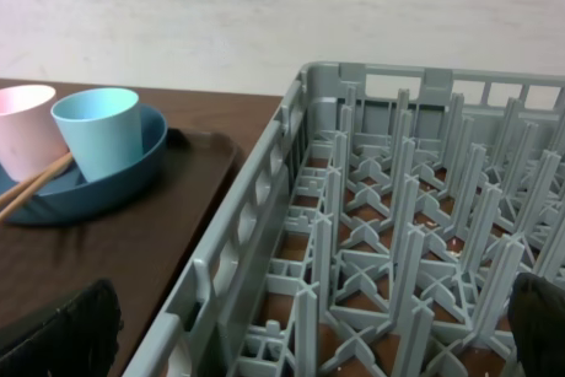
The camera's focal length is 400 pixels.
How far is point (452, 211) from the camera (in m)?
0.378
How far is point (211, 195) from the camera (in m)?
0.400
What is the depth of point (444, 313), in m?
0.274
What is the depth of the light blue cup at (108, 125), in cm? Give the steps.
True size ~ 7.0 cm
Edge pixels: (69, 145), (139, 110)
Apparent size = sqrt((139 - 69)**2 + (145 - 110)**2) = 78 px
Depth = focal length * true size / apparent size = 400 * 7.0 / 78 = 35.9 cm
